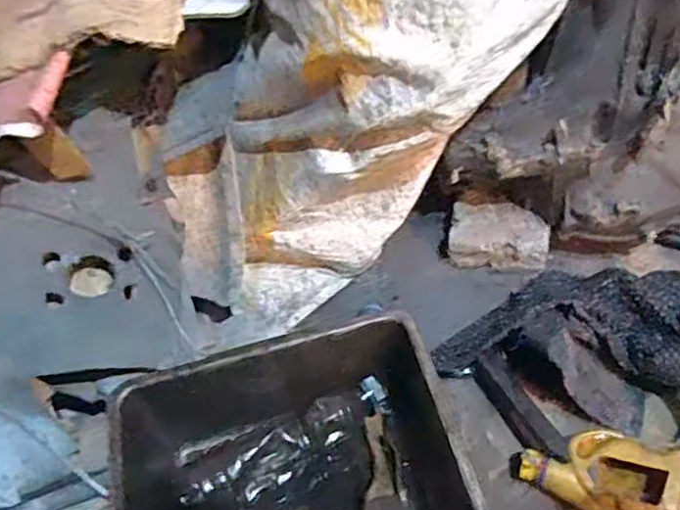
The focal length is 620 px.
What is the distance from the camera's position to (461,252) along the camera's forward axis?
39.64 inches

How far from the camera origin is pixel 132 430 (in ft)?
2.059

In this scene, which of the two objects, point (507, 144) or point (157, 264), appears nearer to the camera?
point (157, 264)

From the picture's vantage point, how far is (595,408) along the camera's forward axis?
810 mm

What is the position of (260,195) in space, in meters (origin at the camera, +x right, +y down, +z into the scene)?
(-0.101, -0.075, 0.883)

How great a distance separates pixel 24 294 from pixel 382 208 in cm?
47.0

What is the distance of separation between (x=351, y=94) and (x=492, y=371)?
1.338ft

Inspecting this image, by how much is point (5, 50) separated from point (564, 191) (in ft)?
2.394

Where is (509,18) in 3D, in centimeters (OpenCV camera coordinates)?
(17.9, -24.0, 65.8)

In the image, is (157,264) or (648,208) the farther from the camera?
(648,208)

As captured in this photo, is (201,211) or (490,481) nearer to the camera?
(490,481)

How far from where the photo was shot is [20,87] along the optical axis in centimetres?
73.7

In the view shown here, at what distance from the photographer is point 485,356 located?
0.847 metres

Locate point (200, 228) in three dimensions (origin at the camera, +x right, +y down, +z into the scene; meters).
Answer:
(-0.198, -0.032, 0.963)

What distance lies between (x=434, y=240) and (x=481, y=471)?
1.407ft

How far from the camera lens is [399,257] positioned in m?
1.066

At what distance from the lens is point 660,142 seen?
2.884 ft

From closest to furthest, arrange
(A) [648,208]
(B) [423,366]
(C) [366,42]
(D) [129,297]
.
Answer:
(B) [423,366], (C) [366,42], (D) [129,297], (A) [648,208]

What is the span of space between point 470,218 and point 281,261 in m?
0.317

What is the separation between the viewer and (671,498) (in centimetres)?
67.6

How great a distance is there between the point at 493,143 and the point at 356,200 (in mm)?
213

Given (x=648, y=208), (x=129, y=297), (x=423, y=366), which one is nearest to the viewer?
(x=423, y=366)

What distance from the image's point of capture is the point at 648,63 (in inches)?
31.68
